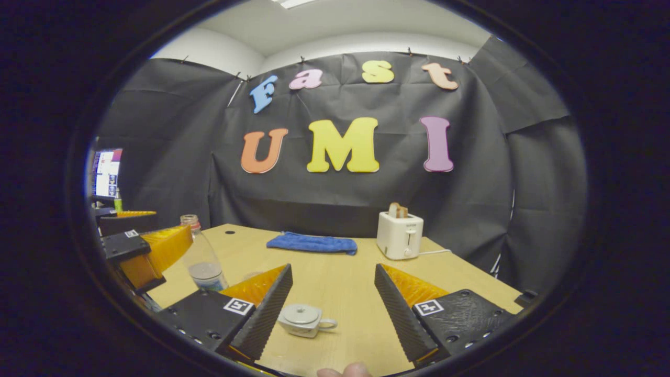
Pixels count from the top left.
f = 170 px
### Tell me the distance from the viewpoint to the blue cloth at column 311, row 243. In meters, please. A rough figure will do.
roughly 0.62m

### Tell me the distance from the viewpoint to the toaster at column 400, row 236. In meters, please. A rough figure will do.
roughly 0.49m

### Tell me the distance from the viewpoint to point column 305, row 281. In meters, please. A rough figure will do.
roughly 0.37m

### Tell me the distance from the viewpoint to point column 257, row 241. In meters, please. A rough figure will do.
roughly 0.64m

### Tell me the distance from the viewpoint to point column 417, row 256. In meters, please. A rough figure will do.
roughly 0.51m

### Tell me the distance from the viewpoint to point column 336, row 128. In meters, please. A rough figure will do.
roughly 0.78m

